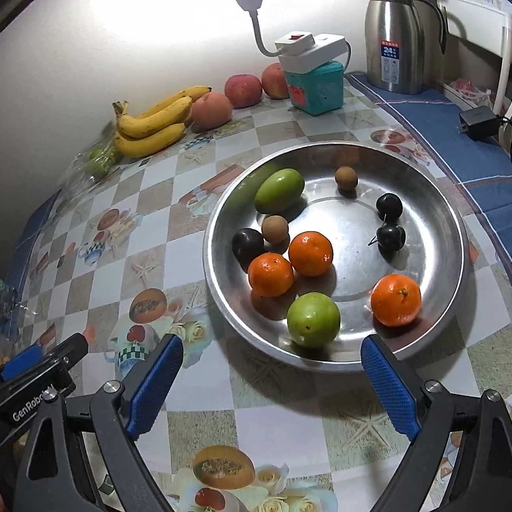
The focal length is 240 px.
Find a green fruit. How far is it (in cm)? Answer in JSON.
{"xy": [314, 320], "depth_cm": 14.1}
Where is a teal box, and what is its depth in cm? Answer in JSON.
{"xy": [316, 91], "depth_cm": 28.7}
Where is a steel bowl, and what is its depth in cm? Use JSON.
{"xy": [434, 255], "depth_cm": 18.3}
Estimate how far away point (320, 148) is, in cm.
24.1
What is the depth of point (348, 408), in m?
0.152
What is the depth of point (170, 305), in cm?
22.6
